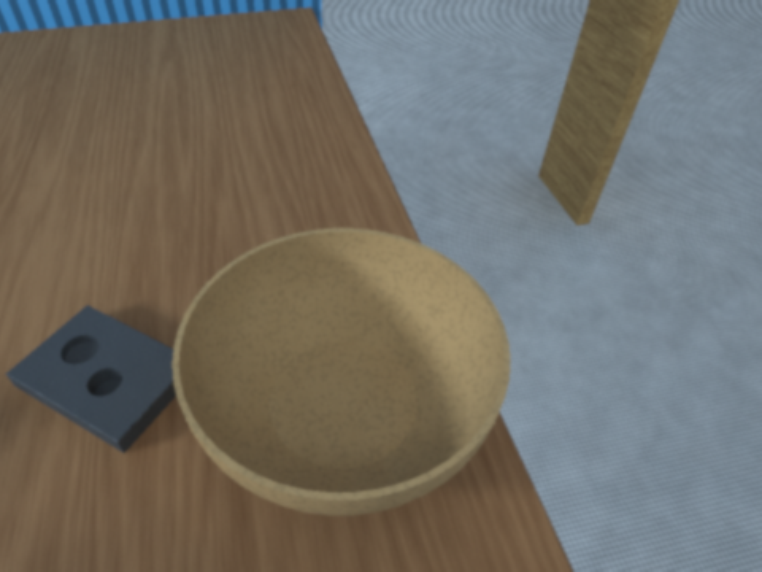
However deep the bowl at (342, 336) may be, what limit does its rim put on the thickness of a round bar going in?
5 inches.
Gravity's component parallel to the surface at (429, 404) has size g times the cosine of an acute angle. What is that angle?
59 degrees.
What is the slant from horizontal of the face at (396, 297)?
50 degrees.
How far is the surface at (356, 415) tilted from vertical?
90 degrees.
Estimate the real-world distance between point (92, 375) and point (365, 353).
5 inches.
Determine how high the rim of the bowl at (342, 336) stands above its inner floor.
2 inches.
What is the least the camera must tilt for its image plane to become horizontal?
44 degrees.
